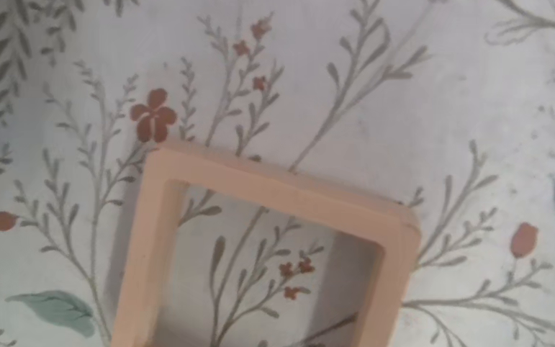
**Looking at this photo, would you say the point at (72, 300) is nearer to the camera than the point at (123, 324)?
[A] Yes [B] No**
B

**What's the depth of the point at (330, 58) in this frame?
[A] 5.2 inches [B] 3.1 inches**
A

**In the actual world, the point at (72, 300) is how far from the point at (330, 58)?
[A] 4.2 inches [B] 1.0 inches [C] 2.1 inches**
A

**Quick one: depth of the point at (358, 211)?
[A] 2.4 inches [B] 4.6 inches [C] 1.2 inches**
B

